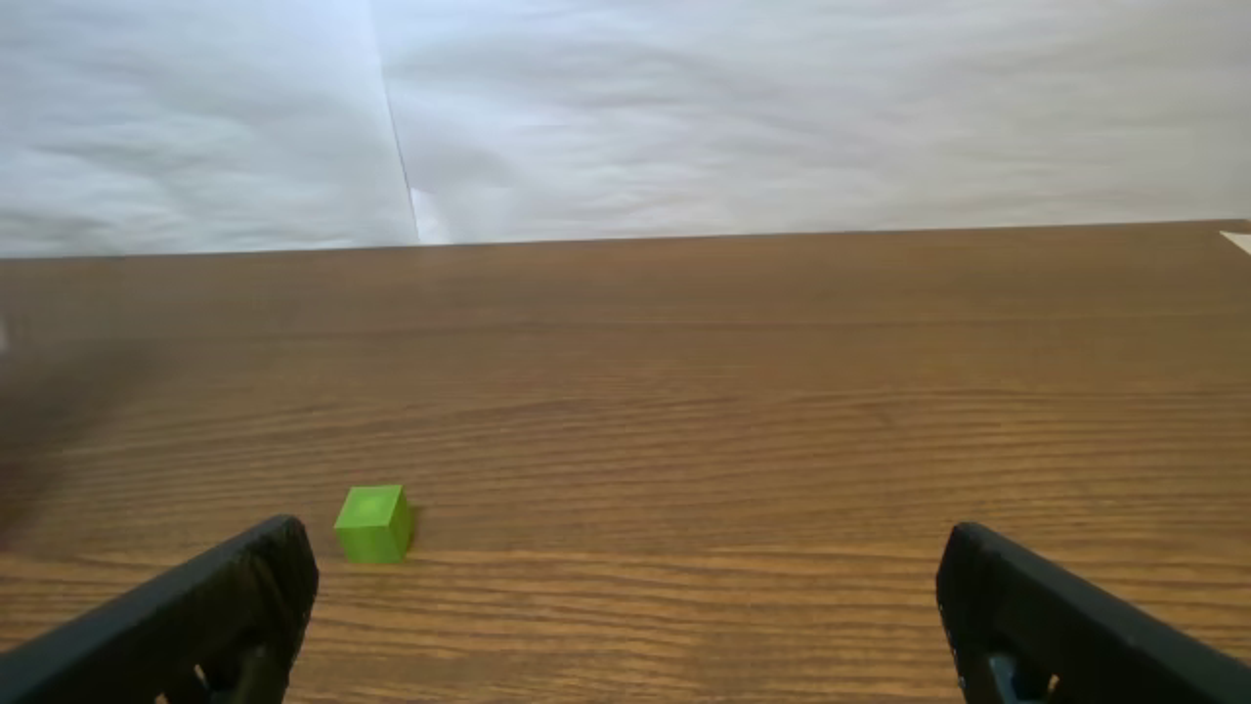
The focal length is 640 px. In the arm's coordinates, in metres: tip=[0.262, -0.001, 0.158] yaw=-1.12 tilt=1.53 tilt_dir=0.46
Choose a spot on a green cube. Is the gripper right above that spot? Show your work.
Green cube: pixel (376, 517)
Where the gripper would land: below the picture
Offset right in the picture: about -0.130 m
Offset up in the picture: about 0.154 m
Picture right, in the arm's axes = (cos(yaw), sin(yaw)) = (cos(-1.12), sin(-1.12)) = (0.436, -0.900)
Picture up, in the arm's axes = (-sin(yaw), cos(yaw)) = (0.900, 0.436)
Move = offset right * picture right + offset up * picture up = -0.130 * (0.436, -0.900) + 0.154 * (0.900, 0.436) = (0.082, 0.184) m
Target = tip + move = (0.262, -0.001) + (0.082, 0.184) = (0.344, 0.183) m
Distance to move = sqrt(0.082^2 + 0.184^2) = 0.201 m
Lined up (within 0.02 m)? 0.201 >= 0.02, so no
